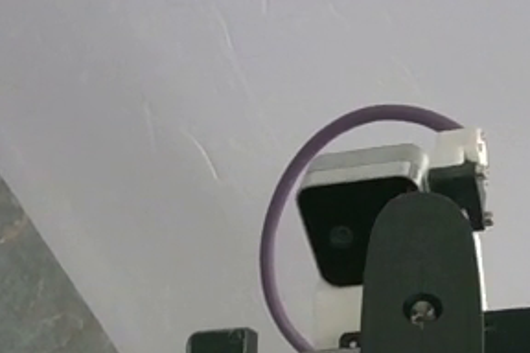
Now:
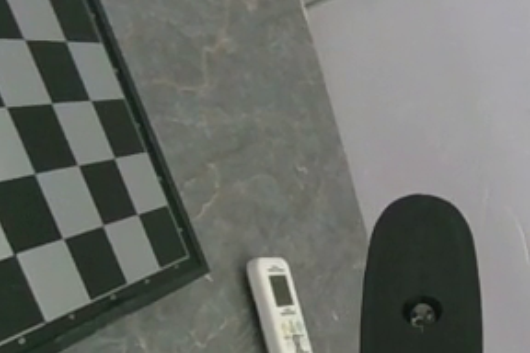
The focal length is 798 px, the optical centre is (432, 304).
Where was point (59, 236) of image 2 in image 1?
out of view
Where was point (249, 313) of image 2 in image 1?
out of view
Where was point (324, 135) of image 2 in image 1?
out of view
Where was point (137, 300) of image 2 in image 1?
out of view
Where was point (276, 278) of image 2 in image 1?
out of view
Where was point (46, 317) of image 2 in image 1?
out of view
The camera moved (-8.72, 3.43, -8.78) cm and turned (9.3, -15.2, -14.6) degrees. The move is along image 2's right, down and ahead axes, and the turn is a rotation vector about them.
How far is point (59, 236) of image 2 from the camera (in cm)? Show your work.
Same point in image 1: out of view, so can't triangulate
Estimated depth ~ 41.1 cm
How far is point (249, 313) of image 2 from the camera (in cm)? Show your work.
Same point in image 1: out of view, so can't triangulate
Estimated depth ~ 61.1 cm
